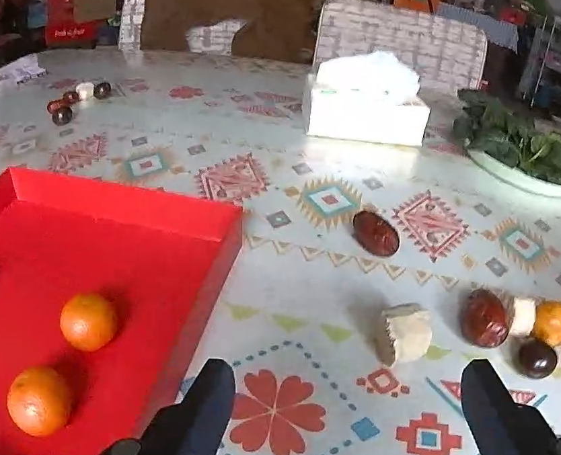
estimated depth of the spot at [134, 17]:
91.1cm
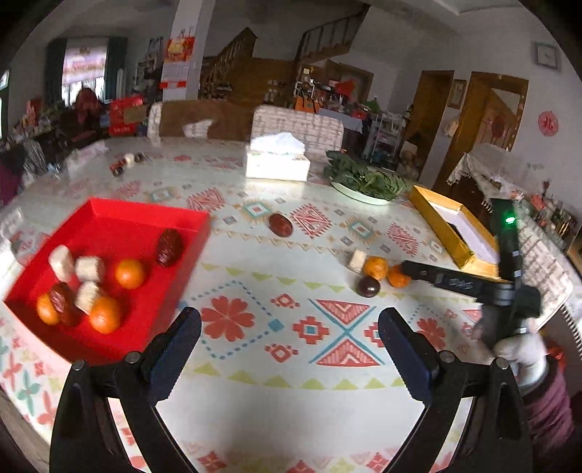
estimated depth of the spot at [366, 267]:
27.0cm
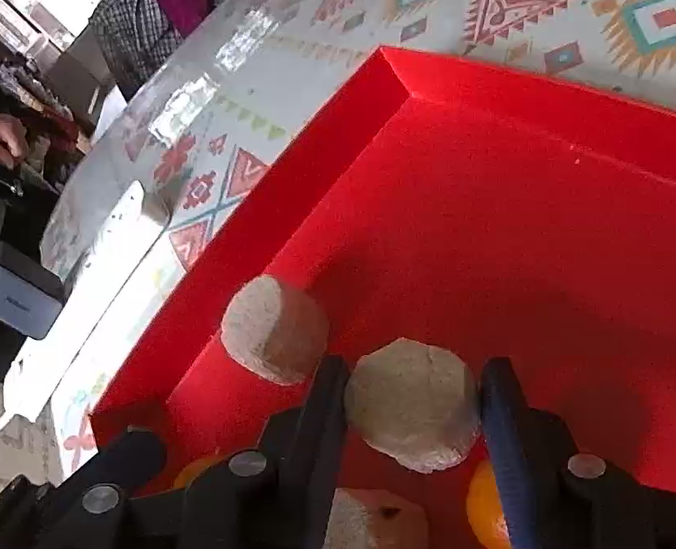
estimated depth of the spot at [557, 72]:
19.2cm
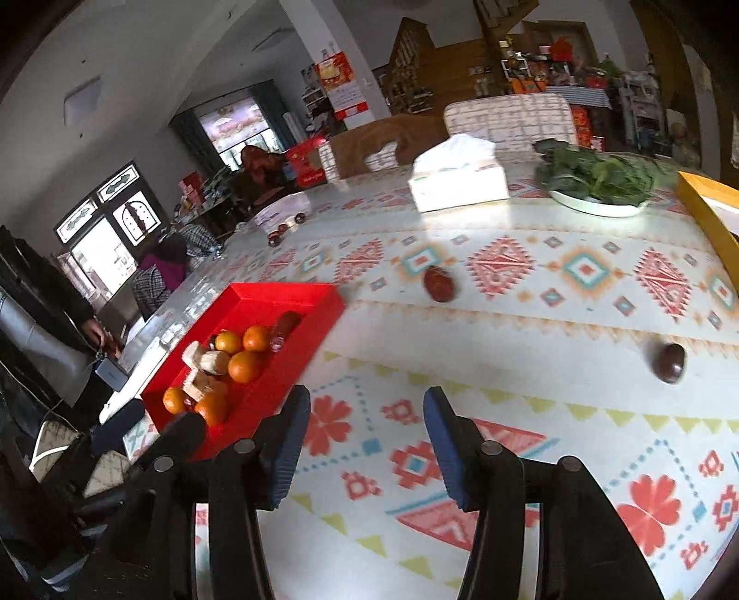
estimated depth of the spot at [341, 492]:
16.3cm
